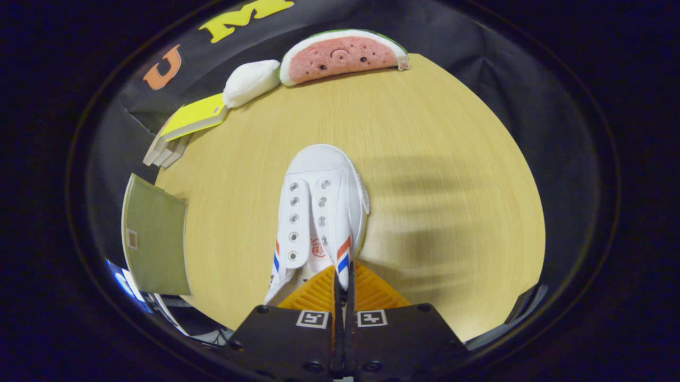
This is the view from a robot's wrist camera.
[INFO] the white shoe distance from viewpoint: 14.4 centimetres.
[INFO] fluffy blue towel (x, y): No fluffy blue towel in this image.
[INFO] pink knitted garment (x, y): No pink knitted garment in view.
